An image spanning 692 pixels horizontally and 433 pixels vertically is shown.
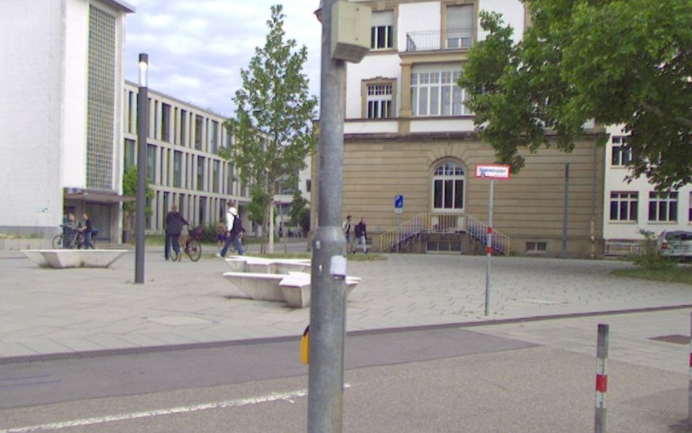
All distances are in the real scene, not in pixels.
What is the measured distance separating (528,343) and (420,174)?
3170 centimetres

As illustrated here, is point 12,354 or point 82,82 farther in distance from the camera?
point 82,82

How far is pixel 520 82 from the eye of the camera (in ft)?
86.4

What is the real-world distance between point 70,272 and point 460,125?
27.9 m

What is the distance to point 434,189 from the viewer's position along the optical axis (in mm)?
41559

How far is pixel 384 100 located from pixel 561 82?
25.5 metres

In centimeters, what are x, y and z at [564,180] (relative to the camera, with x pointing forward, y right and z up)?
(3962, 1048, 165)

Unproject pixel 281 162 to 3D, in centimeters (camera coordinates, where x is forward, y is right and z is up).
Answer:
(3129, -260, 207)

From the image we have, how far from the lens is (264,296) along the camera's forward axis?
522 inches

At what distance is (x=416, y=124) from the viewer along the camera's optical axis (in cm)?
4159

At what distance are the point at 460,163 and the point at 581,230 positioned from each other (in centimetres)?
664

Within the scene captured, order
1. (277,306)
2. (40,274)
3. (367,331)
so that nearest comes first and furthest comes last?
(367,331)
(277,306)
(40,274)

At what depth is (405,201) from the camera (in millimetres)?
41476

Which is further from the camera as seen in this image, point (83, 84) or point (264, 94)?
point (83, 84)

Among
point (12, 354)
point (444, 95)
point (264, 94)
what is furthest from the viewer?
point (444, 95)

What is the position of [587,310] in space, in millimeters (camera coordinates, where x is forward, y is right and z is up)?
(14120, 4138, -1577)

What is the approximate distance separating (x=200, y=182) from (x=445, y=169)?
139ft

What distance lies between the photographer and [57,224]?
3671 cm

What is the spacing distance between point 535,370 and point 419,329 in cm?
260

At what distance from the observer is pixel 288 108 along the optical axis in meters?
29.0

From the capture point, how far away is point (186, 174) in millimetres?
75076

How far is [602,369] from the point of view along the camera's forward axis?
27.6 ft
